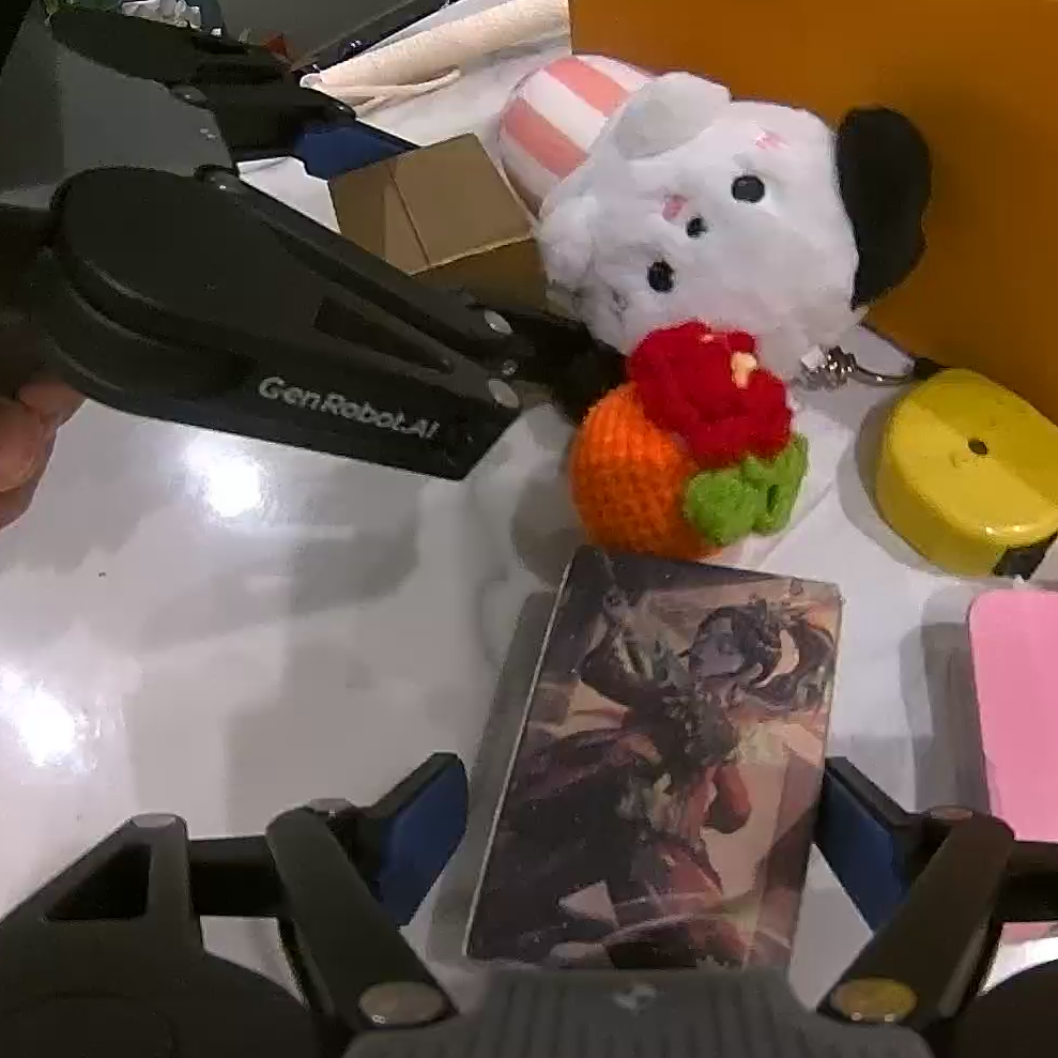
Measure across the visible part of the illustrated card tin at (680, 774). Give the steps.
Physical size ≈ 5.1 cm
Endpoints: (511, 748), (818, 797)
Size in the image = √((818 - 511)² + (797 - 748)²) = 311 px
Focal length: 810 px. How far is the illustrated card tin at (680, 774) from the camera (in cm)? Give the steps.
Depth = focal length × physical size / size in the image = 810 × 5.1 / 311 = 13.3 cm
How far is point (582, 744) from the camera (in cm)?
13.1
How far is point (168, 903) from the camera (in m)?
0.07
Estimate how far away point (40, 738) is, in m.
0.18
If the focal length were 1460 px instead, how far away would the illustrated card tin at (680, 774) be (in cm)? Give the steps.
Depth = focal length × physical size / size in the image = 1460 × 5.1 / 311 = 23.9 cm
